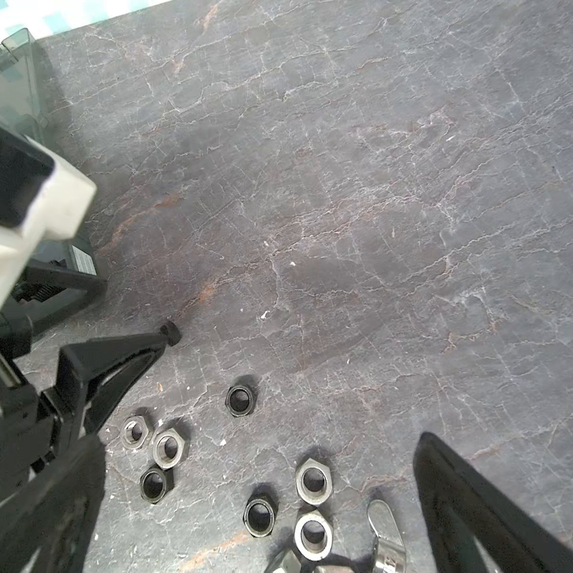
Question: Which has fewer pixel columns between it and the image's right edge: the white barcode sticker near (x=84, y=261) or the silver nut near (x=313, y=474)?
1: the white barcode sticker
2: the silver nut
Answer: 2: the silver nut

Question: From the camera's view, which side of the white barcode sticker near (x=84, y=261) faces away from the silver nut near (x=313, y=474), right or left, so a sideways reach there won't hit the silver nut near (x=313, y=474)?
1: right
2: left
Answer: 2: left

